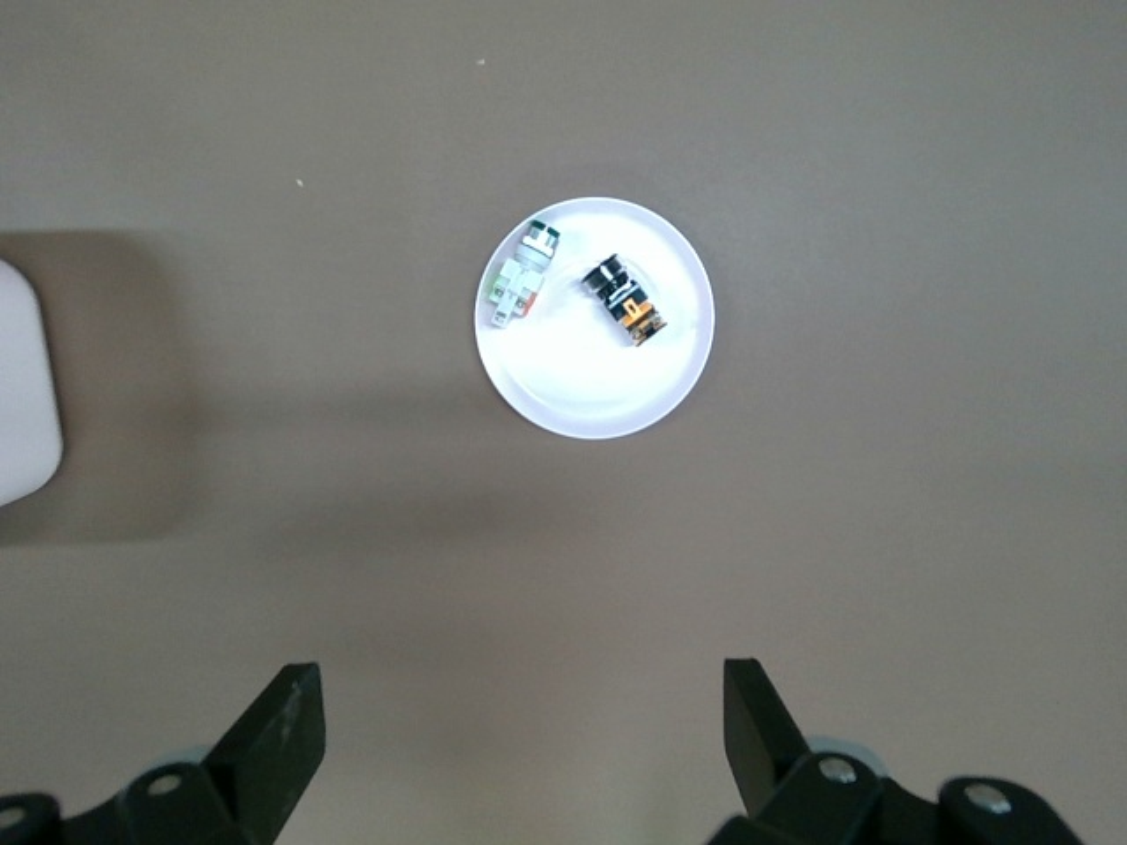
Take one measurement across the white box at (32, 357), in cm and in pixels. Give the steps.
Real span ≈ 16.7 cm
Edges: (32, 284), (32, 493)
Span in pixels = 493 - 284 = 209 px
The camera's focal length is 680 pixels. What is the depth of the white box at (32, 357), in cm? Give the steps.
Depth = focal length × real span / span in pixels = 680 × 16.7 / 209 = 54.3 cm
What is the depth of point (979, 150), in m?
0.520
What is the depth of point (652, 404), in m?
0.549
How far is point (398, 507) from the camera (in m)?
0.573
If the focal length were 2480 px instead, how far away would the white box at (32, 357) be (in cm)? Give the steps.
Depth = focal length × real span / span in pixels = 2480 × 16.7 / 209 = 198.2 cm
